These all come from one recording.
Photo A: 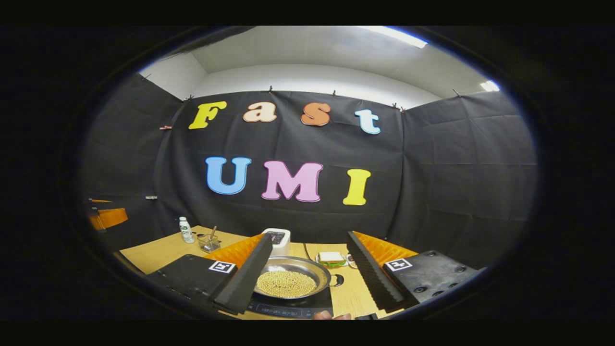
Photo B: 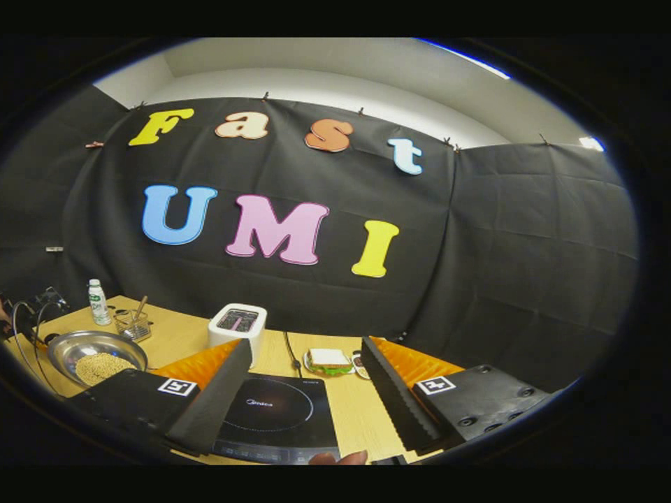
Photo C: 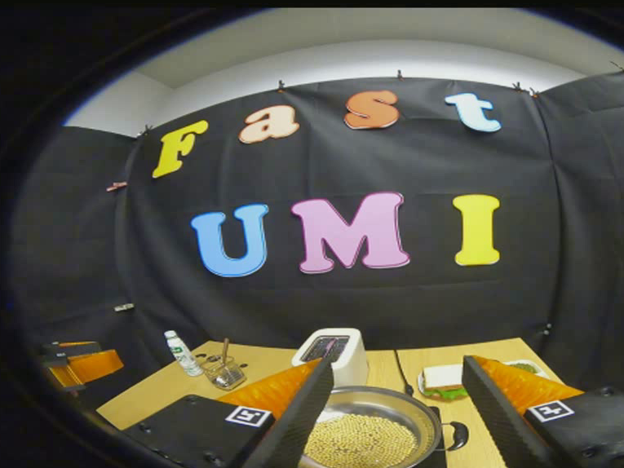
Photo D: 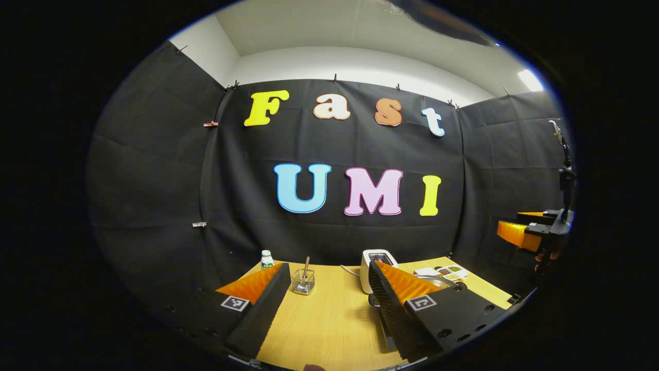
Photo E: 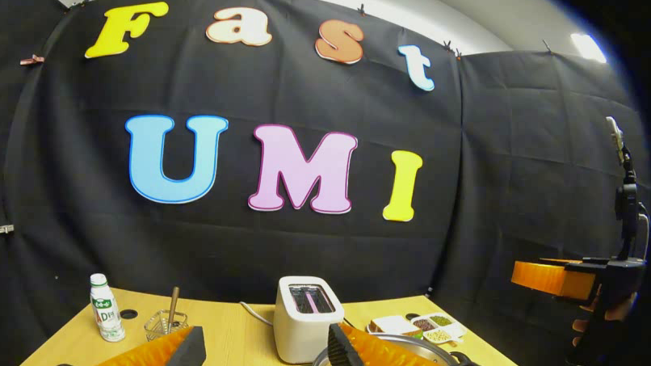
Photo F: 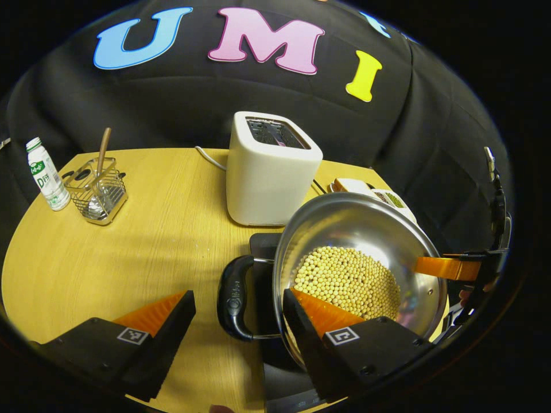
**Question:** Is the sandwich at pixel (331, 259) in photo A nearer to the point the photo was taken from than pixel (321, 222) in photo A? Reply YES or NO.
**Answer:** YES

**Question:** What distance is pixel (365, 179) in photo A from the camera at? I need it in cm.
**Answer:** 90 centimetres.

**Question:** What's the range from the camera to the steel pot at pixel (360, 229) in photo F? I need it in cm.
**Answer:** Depth: 27 centimetres.

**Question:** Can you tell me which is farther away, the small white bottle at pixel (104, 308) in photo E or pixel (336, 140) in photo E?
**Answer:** The more distant is pixel (336, 140) in photo E.

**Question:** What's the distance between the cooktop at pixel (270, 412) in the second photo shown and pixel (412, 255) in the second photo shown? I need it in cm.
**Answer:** My estimate is 87 centimetres.

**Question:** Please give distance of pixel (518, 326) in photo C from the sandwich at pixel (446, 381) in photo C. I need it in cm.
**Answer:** Close to 52 centimetres.

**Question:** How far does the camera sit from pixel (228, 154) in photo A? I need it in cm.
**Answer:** 86 centimetres from the camera.

